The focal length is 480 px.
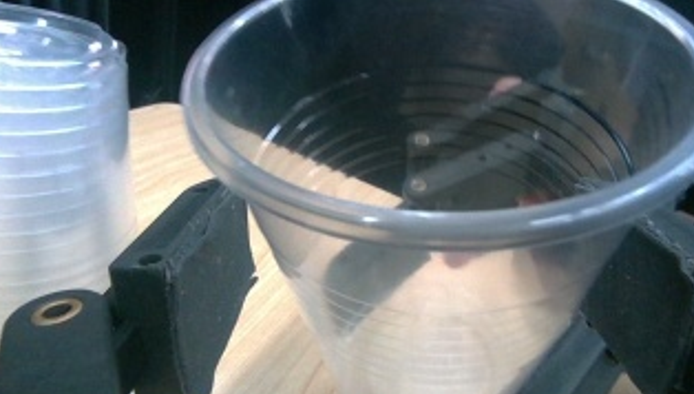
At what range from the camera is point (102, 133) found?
0.402 ft

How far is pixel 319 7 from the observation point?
108mm

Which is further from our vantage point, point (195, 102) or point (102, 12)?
point (102, 12)

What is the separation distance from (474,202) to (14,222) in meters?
0.121

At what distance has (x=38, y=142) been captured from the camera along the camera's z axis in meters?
0.108

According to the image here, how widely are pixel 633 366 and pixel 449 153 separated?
0.251ft

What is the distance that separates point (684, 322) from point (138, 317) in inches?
3.39

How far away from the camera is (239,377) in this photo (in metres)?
0.266

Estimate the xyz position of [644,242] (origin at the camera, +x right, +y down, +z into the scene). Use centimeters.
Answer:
(5.2, 0.8, 8.1)

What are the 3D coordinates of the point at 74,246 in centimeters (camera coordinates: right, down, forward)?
(-7.1, 1.3, 12.7)

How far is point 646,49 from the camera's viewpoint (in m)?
0.082

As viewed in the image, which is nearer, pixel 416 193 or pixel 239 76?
pixel 239 76

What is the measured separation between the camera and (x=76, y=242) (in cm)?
12.7

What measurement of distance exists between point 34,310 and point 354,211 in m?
0.052

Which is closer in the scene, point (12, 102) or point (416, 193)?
point (12, 102)

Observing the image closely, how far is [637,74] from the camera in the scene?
8.5 centimetres

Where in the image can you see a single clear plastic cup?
(449, 215)

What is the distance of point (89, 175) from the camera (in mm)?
123
